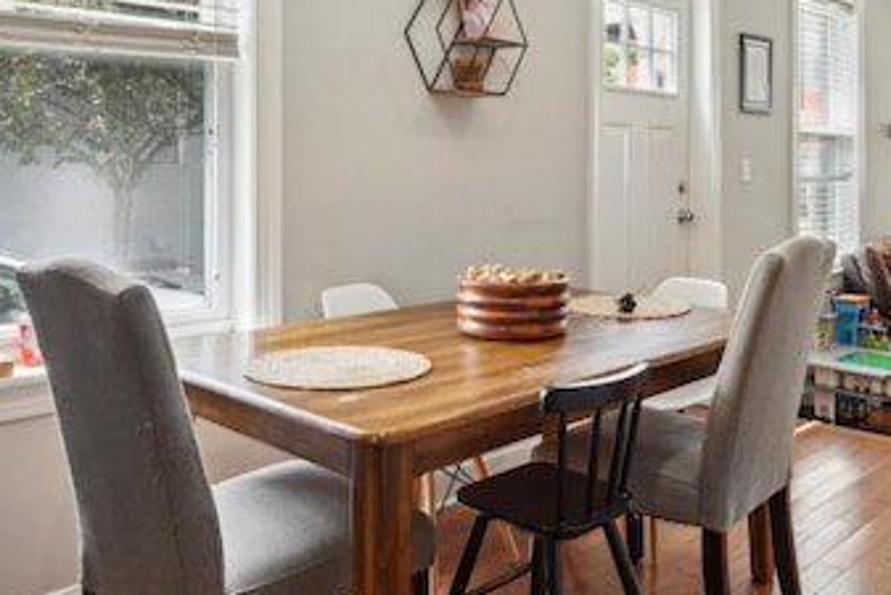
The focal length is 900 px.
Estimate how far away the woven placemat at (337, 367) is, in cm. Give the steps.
Edge pixels: (245, 368), (432, 367)
Physical size ≈ 36.9 cm
Size in the image = √((432 − 245)² + (368 − 367)²) = 187 px
Depth = focal length × physical size / size in the image = 900 × 36.9 / 187 = 177.6 cm
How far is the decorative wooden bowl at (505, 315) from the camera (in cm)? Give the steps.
Edge pixels: (455, 311), (568, 311)
Physical size ≈ 26.3 cm
Size in the image = 568 − 455 = 113 px
Depth = focal length × physical size / size in the image = 900 × 26.3 / 113 = 209.5 cm
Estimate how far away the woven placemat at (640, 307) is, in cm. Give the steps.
Edge pixels: (567, 305), (691, 310)
Physical size ≈ 35.0 cm
Size in the image = √((691 − 567)² + (310 − 305)²) = 124 px
Depth = focal length × physical size / size in the image = 900 × 35.0 / 124 = 254.0 cm
